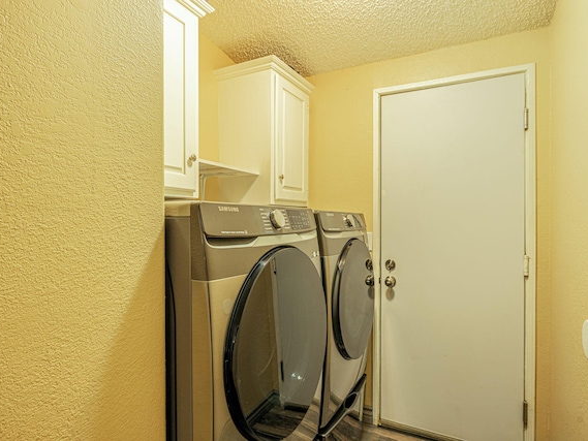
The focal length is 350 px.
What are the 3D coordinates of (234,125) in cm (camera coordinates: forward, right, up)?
(219, -38, 60)

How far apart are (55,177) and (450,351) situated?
7.18 feet

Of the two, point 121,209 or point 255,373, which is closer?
point 121,209

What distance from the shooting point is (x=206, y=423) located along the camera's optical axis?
0.83 meters

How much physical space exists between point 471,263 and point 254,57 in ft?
6.27

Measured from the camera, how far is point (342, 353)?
1.51 meters

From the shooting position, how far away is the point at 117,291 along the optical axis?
2.39 ft

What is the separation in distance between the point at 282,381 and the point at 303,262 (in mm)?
374

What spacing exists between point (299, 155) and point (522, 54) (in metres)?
1.43

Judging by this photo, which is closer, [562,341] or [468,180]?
[562,341]

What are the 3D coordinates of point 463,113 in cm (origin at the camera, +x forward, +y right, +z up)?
(208, 103, 65)

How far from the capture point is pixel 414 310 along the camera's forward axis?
2.18 metres

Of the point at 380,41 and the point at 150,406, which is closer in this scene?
the point at 150,406

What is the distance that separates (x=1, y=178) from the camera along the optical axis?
1.77ft

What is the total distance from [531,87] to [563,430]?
1736 millimetres

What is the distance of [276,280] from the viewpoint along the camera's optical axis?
102 centimetres

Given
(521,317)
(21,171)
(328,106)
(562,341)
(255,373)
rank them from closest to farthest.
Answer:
(21,171) < (255,373) < (562,341) < (521,317) < (328,106)

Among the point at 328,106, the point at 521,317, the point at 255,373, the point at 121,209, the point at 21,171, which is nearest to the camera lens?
the point at 21,171

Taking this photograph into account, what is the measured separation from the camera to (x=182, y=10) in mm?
1483

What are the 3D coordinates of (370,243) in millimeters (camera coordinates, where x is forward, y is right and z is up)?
(2312, 515, -152)

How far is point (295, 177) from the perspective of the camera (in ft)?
7.62

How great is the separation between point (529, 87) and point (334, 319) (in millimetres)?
1715

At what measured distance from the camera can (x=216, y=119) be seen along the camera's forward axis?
2229 mm
